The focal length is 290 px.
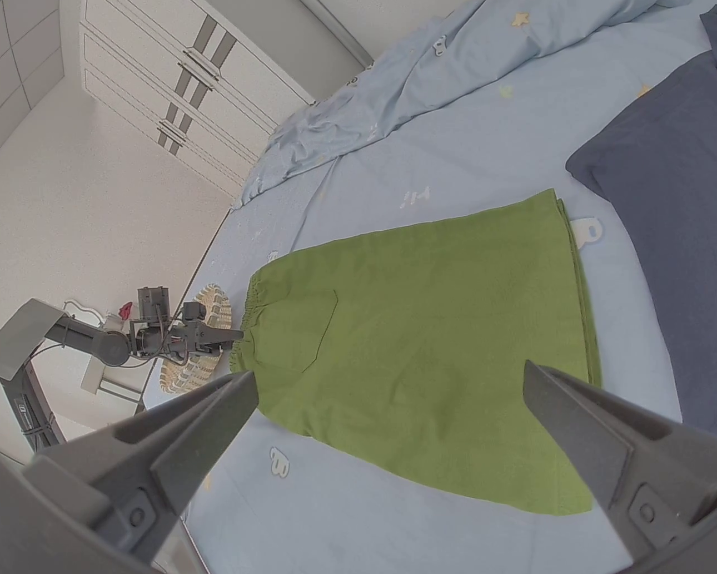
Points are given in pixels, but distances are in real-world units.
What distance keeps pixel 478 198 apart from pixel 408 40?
22.51 inches

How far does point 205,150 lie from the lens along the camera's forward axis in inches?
72.31

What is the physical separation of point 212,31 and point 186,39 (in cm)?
19.4

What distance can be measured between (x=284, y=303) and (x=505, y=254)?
1.078ft

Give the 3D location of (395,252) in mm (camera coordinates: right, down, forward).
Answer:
(45, -41, 348)

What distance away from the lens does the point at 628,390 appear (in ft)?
0.476

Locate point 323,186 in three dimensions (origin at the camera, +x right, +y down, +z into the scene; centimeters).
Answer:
(-8.5, -23.2, 64.9)

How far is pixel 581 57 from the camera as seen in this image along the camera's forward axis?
254mm

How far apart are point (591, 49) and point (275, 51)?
127.6 centimetres

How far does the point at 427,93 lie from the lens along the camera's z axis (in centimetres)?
45.5

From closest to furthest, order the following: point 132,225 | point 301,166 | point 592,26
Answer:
point 592,26 < point 301,166 < point 132,225

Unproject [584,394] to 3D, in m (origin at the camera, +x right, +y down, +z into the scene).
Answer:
(0.059, 0.031, 0.063)

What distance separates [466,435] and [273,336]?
31.8cm

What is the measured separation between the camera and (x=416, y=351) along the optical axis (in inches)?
10.23

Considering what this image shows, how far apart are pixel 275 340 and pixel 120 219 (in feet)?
10.128

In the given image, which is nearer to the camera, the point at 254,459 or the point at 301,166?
the point at 254,459

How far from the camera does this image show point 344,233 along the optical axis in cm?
48.6

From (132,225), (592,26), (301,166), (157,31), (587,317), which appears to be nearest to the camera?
(587,317)

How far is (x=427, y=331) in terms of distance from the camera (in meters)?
0.264

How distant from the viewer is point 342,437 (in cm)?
26.8

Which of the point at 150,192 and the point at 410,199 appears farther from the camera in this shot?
the point at 150,192

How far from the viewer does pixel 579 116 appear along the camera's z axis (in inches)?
9.32

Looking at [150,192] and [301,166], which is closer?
[301,166]
